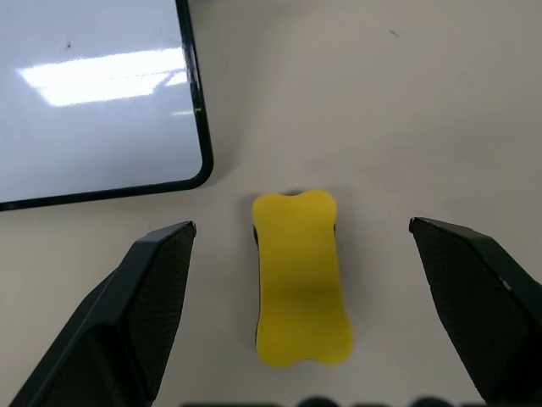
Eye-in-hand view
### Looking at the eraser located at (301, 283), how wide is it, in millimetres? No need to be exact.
32 millimeters

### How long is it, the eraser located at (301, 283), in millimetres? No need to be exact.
68 millimeters

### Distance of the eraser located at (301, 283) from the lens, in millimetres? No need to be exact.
134 millimeters

